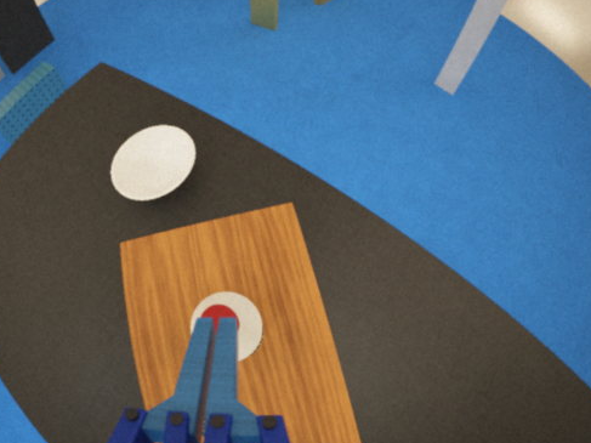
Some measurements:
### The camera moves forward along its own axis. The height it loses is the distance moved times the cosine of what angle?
about 24 deg

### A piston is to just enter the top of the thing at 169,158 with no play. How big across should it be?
about 12.0 centimeters

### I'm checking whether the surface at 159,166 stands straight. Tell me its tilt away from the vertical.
about 90 deg

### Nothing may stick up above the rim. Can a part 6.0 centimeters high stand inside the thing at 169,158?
nope

